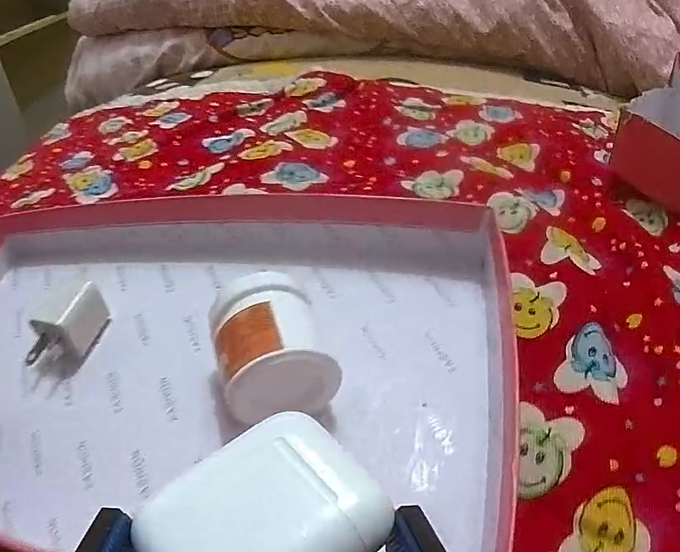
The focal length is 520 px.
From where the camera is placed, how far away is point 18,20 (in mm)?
1189

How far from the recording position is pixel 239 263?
0.841ft

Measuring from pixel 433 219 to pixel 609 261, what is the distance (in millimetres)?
107

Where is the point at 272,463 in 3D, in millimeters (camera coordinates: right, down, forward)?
(-14, 41, 107)

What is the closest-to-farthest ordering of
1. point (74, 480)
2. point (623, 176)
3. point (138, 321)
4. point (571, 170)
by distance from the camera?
point (74, 480), point (138, 321), point (623, 176), point (571, 170)

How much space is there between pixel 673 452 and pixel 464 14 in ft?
1.859

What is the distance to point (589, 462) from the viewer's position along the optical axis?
0.168 meters

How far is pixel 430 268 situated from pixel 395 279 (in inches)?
0.71

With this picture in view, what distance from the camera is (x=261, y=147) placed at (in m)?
0.360

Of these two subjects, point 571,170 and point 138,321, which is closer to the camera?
point 138,321

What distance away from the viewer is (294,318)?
0.571ft

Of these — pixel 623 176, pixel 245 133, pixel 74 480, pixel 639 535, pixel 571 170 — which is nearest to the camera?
pixel 639 535

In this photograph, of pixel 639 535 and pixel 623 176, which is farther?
pixel 623 176

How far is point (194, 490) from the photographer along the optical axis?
10.2cm

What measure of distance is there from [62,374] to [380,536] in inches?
7.00

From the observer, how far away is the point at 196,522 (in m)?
0.096

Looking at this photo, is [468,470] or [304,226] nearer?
[468,470]

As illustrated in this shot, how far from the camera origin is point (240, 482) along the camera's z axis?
0.103 m

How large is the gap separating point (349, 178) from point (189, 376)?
0.591 feet

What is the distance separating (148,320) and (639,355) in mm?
227

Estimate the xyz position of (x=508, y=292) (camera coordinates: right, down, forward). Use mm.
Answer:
(63, 4, 188)

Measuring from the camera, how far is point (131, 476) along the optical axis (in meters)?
0.174

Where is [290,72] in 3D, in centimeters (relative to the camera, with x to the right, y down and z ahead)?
(-5.2, -25.2, 60.4)
